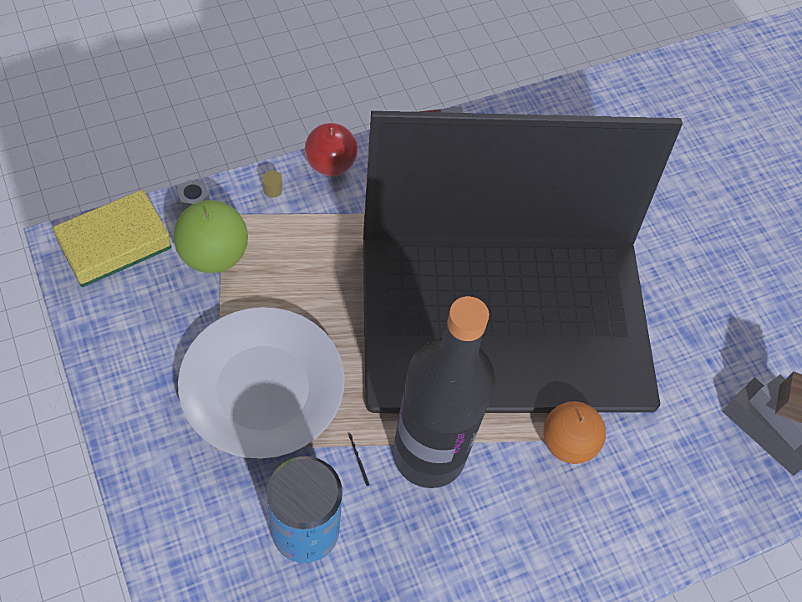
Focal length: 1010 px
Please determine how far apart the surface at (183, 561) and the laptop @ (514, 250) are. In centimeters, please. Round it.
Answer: 49
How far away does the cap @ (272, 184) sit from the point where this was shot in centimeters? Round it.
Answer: 115
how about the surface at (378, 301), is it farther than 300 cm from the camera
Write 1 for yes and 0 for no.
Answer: 0
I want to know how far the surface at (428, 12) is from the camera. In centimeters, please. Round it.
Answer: 221
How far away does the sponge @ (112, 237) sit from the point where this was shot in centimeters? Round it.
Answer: 109
